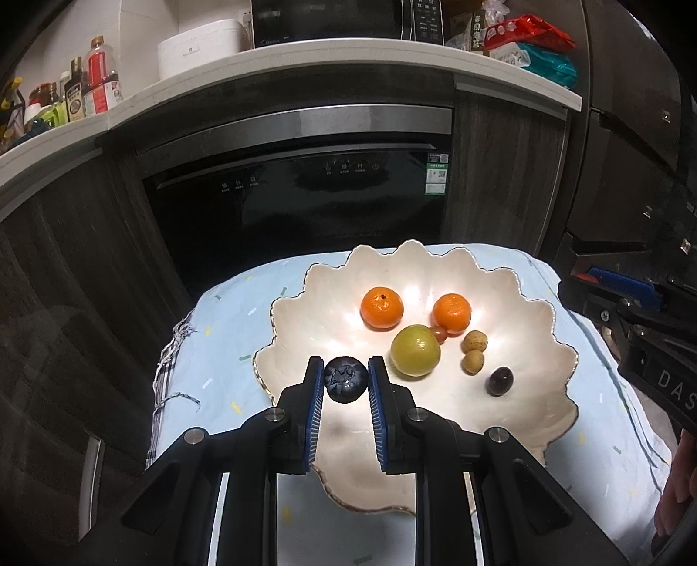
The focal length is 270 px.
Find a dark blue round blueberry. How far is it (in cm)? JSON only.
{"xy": [346, 379], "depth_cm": 11.4}
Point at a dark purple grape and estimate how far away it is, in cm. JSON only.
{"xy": [500, 381], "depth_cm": 20.9}
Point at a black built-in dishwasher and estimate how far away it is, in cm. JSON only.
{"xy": [301, 196], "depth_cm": 45.2}
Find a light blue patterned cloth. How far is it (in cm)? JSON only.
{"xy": [218, 344], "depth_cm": 28.9}
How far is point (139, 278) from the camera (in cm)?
41.9
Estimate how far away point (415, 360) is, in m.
0.223
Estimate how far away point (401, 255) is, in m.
0.309
